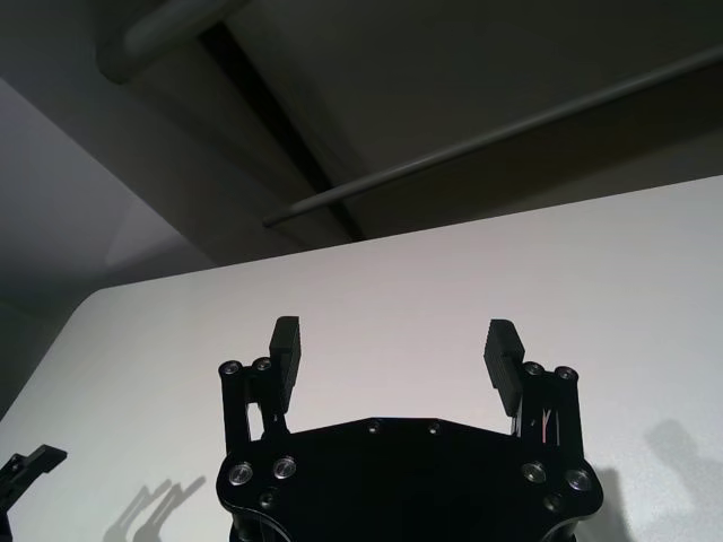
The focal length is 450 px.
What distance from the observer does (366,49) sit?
30.35 inches

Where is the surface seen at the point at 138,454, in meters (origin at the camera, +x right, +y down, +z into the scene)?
(-0.236, 0.186, 0.461)

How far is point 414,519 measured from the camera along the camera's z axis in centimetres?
9.6

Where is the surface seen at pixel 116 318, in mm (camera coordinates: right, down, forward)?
(-361, 63, 647)

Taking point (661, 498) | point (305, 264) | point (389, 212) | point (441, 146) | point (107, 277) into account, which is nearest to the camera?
point (661, 498)

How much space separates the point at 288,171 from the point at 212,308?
50.7 centimetres

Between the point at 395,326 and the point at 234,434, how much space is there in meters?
0.287

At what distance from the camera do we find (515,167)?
36.15 inches

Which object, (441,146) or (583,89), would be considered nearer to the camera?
(583,89)

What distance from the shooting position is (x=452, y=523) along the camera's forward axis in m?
0.096

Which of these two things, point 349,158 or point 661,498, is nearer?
point 661,498

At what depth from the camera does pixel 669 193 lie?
35.1cm

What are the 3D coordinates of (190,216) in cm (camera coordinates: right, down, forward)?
(-26.7, -9.2, 68.3)

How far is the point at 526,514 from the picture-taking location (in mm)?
100

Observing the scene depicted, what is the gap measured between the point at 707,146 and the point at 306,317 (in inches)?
33.42

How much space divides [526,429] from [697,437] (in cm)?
19.6

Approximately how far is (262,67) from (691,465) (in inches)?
33.39

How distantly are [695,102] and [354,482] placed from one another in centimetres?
95.4

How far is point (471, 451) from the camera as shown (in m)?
0.112

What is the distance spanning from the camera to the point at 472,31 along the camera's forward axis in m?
0.728

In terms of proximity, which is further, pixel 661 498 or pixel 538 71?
pixel 538 71

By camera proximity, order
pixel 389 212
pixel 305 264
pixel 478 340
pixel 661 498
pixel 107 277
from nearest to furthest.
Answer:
pixel 661 498 < pixel 478 340 < pixel 305 264 < pixel 107 277 < pixel 389 212

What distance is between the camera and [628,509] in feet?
0.813
